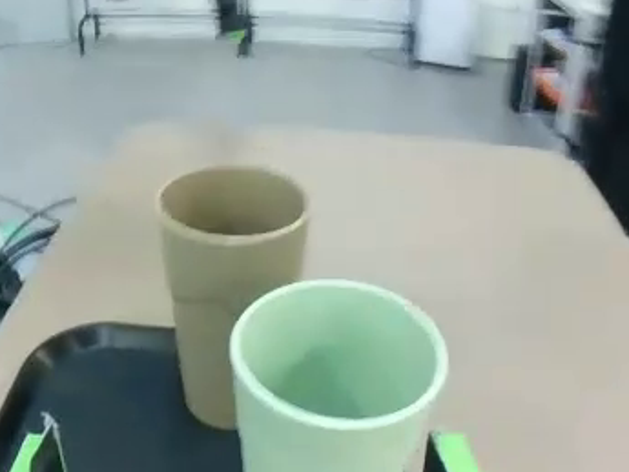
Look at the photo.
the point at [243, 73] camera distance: 346.0 cm
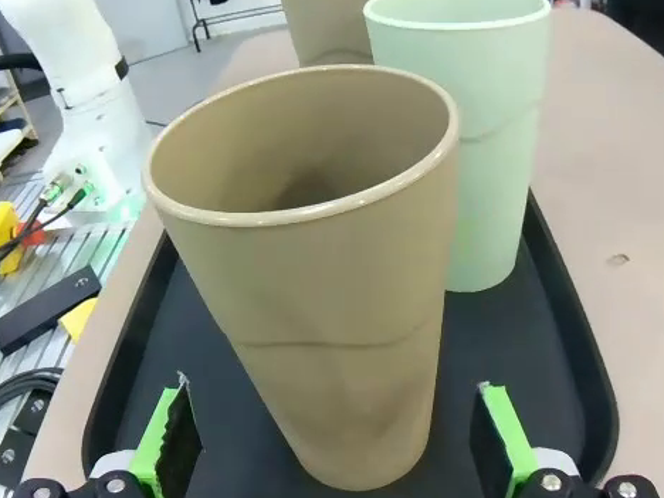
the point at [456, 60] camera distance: 19.2 cm
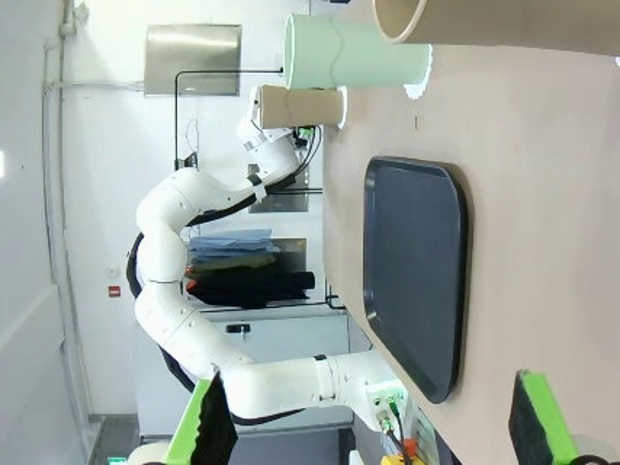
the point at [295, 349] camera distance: 459.9 cm
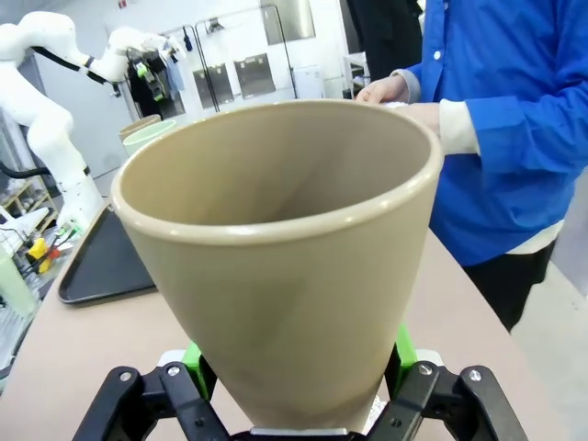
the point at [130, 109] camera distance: 361.7 cm
